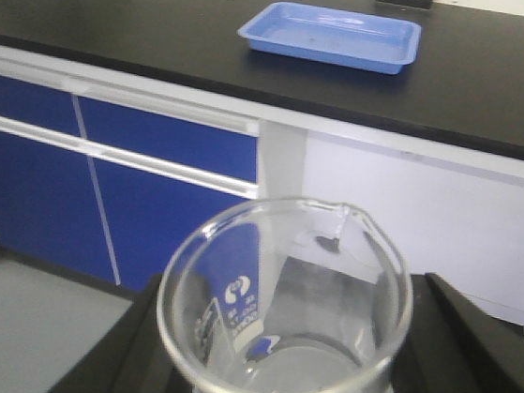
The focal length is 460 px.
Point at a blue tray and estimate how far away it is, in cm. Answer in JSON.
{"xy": [333, 36], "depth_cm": 98.3}
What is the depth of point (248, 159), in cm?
87.5
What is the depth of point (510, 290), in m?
1.280
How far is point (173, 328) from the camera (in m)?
0.095
